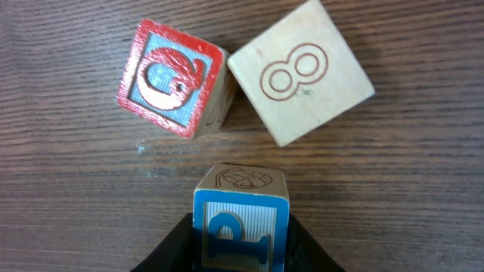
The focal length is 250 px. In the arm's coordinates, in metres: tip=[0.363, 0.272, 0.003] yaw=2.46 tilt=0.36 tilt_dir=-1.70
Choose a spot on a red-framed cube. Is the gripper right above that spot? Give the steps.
Red-framed cube: at (172, 78)
Going straight down, the gripper lands at: (239, 225)
Gap right in the image ≈ -0.017 m
Gap up in the image ≈ 0.054 m
Image right, in the arm's axes = (cos(yaw), sin(yaw)) = (cos(2.46), sin(2.46)) = (-0.777, 0.630)
Image up, in the arm's axes = (-sin(yaw), cos(yaw)) = (-0.630, -0.777)
Move = gap right × image right + gap up × image up = -0.017 × (-0.777, 0.630) + 0.054 × (-0.630, -0.777) = (-0.021, -0.053) m
Goal = tip + move = (0.363, 0.272) + (-0.021, -0.053) = (0.342, 0.219) m
Distance to move = √((-0.021)² + (-0.053)²) = 0.057 m
Lined up (within 0.02 m)? 0.057 ≥ 0.02, so no
